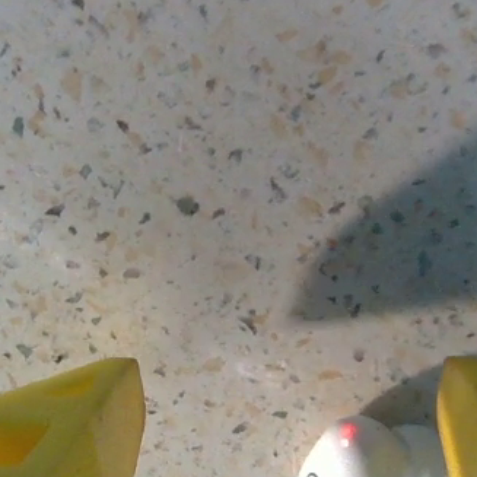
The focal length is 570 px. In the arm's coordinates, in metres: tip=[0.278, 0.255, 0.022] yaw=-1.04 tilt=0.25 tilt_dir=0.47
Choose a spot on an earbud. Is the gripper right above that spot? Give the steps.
Earbud: pixel (359, 461)
Spot straight below the gripper: (289, 351)
Gap right in the picture ≈ 0.011 m
Gap up in the picture ≈ -0.016 m
Picture right, in the arm's axes = (cos(yaw), sin(yaw)) = (cos(-1.04), sin(-1.04)) = (0.506, -0.862)
Picture up, in the arm's axes = (-sin(yaw), cos(yaw)) = (0.862, 0.506)
Move = gap right * picture right + gap up * picture up = 0.011 * (0.506, -0.862) + (-0.016) * (0.862, 0.506) = (-0.008, -0.018) m
Goal = tip + move = (0.278, 0.255) + (-0.008, -0.018) = (0.270, 0.237) m
Length of the move = sqrt((-0.008)^2 + (-0.018)^2) = 0.01970 m
Lined up (within 0.02 m)? 0.01970 < 0.02, so yes
